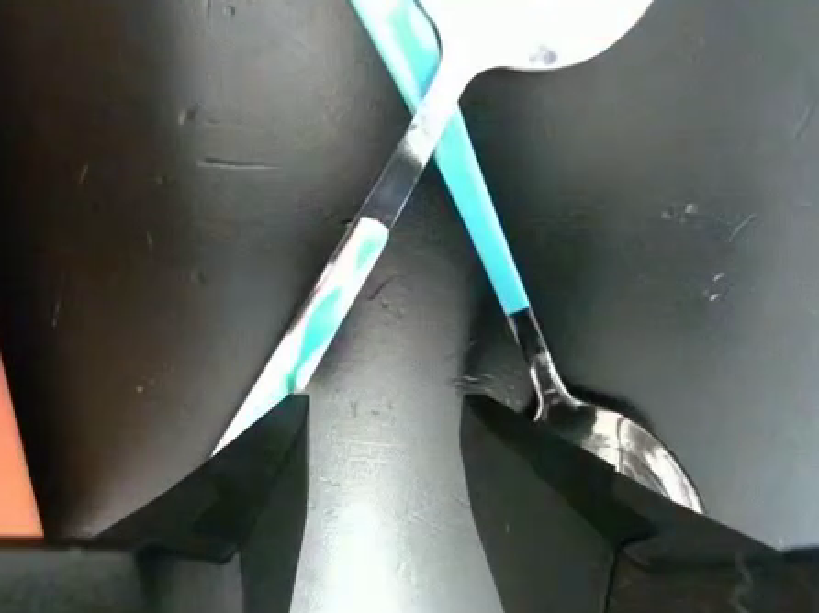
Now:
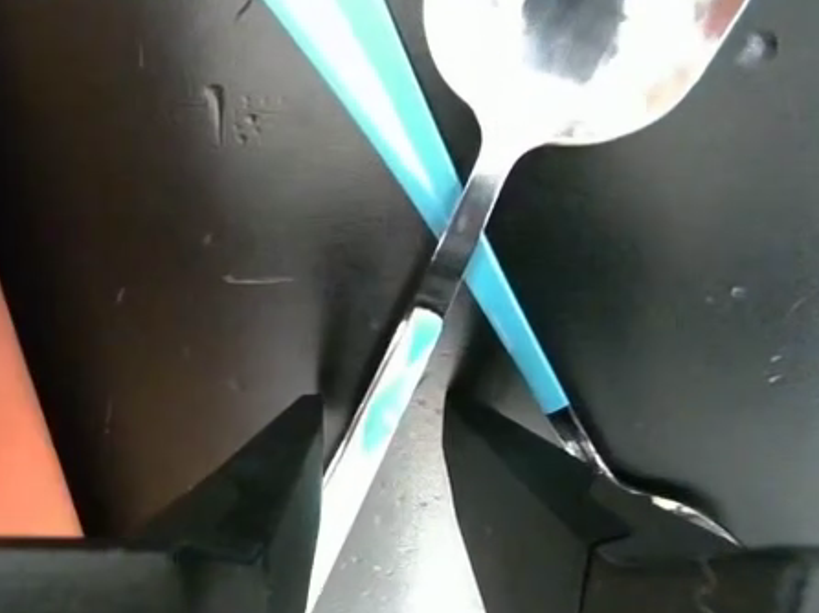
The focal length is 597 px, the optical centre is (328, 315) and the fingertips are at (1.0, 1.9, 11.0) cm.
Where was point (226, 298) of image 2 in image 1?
[196, 183]
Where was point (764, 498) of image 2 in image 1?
[698, 418]
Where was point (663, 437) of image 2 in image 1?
[612, 351]
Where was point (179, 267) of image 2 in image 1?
[149, 146]
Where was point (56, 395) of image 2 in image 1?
[7, 302]
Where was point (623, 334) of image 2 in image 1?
[585, 244]
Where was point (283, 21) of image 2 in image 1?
out of view
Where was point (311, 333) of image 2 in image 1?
[278, 224]
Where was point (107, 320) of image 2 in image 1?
[66, 189]
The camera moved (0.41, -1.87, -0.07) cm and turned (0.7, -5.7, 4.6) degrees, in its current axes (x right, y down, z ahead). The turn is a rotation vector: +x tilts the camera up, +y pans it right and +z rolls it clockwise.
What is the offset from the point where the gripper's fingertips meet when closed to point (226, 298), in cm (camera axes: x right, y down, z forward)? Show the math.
Match in image 1: (196, 183)
Lens distortion: small
Corrected for the turn = (196, 183) rotated by (-0.7, 5.7, -4.6) degrees = (248, 201)
Disparity in y = 201 - 298 = -97 px
Pixels from centre = 201 - 315 = -114 px
Depth = (focal length × move down - pixels from centre × move ahead) / disparity = (597 × (-1.87) - (-114) × (-0.07)) / (-97) = (-1116.39 - 7.98) / (-97) = -1124.37 / (-97) = 11.6 cm
Right of the camera = (x - centre x) × depth / focal length = (226 - 328) × 11.6 / 597 = -2.0 cm
Down from the camera = (y - centre y) × depth / focal length = (298 - 315) × 11.6 / 597 = -0.3 cm
From the fingertips = (right, down, depth) - fingertips = (-2.0, -0.3, 11.6) - (1.0, 1.9, 11.0) = (-3.0, -2.2, 0.6) cm
Would closing now pinch that exact spot? no
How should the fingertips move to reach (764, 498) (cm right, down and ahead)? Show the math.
Match in image 1: (698, 418)
Lens distortion: small
Corrected for the turn = (698, 418) rotated by (-0.7, 5.7, -4.6) degrees = (795, 398)
Disparity in y = 398 - 498 = -100 px
Pixels from centre = 398 - 315 = 83 px
Depth = (focal length × move down - pixels from centre × move ahead) / disparity = (597 × (-1.87) - 83 × (-0.07)) / (-100) = (-1116.39 - (-5.81)) / (-100) = -1110.58 / (-100) = 11.1 cm
Right of the camera = (x - centre x) × depth / focal length = (764 - 328) × 11.1 / 597 = 8.1 cm
Down from the camera = (y - centre y) × depth / focal length = (498 - 315) × 11.1 / 597 = 3.4 cm
From the fingertips = (right, down, depth) - fingertips = (8.1, 3.4, 11.1) - (1.0, 1.9, 11.0) = (7.1, 1.5, 0.1) cm
Would closing now pinch that exact spot? no
